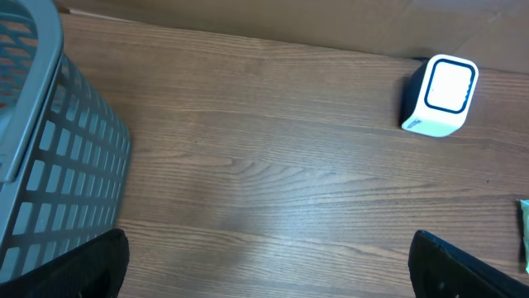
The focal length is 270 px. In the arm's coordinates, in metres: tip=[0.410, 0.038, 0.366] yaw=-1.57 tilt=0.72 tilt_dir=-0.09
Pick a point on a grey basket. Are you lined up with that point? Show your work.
Grey basket: pixel (64, 137)
Where the gripper would land if lowered straight down: (248, 227)
Offset right in the picture ≈ -0.195 m
Offset up in the picture ≈ 0.089 m
Picture right, in the arm's axes = (cos(yaw), sin(yaw)) = (cos(-1.57), sin(-1.57)) = (0.001, -1.000)
Picture up, in the arm's axes = (-sin(yaw), cos(yaw)) = (1.000, 0.001)
Move = offset right * picture right + offset up * picture up = -0.195 * (0.001, -1.000) + 0.089 * (1.000, 0.001) = (0.089, 0.195) m
New position = tip + move = (0.410, 0.038) + (0.089, 0.195) = (0.499, 0.233) m
Distance to move = sqrt(0.089^2 + 0.195^2) = 0.214 m
Lined up (within 0.02 m)? 0.214 >= 0.02, so no
